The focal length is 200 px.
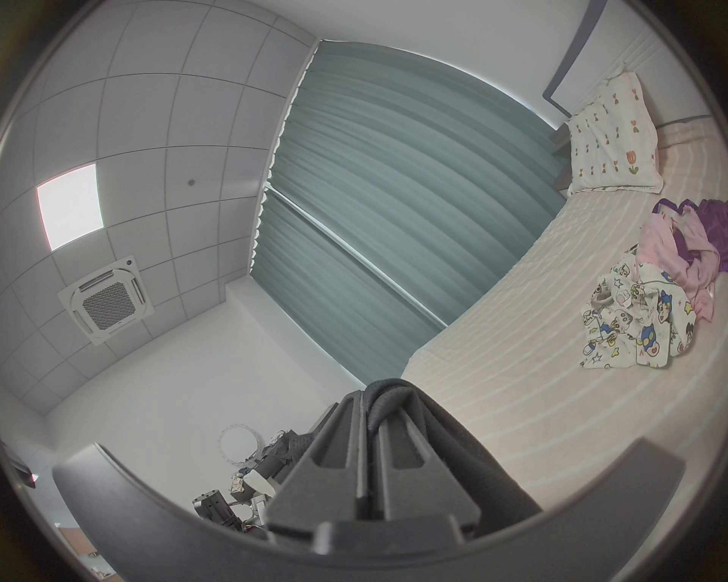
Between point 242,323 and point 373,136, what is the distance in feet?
9.748

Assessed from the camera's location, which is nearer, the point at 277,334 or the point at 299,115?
the point at 299,115

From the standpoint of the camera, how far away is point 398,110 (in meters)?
1.191

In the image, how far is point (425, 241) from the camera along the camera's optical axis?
5.077 ft

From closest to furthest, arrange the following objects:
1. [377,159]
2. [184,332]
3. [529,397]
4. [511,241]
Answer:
[529,397] → [511,241] → [377,159] → [184,332]

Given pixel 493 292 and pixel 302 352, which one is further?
pixel 302 352

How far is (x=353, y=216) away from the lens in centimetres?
176.9

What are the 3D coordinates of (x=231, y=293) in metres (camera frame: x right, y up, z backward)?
(-2.051, -0.035, -2.710)

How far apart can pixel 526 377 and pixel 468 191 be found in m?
1.303

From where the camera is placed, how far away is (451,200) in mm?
1326

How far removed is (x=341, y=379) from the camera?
8.470 ft

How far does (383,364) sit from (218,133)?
10.069ft

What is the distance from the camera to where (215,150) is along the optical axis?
1.344 m

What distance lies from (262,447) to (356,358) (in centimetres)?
164.5

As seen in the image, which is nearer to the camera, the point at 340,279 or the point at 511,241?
the point at 511,241

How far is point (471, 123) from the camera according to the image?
101.8 cm

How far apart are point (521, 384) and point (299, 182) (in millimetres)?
2333

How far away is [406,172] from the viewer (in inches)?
54.79

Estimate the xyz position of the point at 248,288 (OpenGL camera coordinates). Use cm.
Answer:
(-183.7, 4.9, -288.7)

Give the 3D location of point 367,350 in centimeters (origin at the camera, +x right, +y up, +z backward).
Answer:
(5.8, -74.2, -240.0)

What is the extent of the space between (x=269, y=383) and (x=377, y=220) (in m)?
2.409

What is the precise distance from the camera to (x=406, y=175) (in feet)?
4.599

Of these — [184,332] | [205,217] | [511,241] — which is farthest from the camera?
[184,332]
